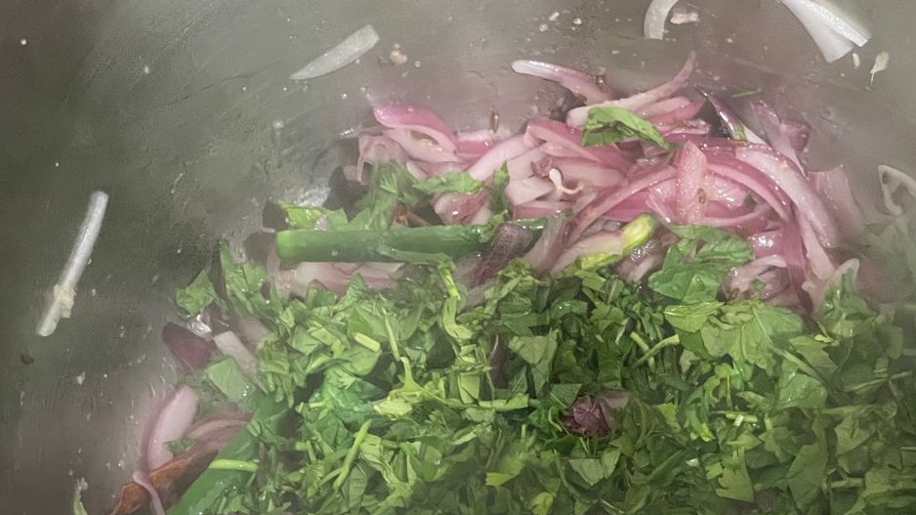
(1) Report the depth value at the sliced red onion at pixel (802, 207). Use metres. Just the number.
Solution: 0.239
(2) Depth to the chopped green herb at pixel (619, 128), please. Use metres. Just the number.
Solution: 0.242
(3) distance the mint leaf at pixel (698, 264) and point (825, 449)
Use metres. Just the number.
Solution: 0.046
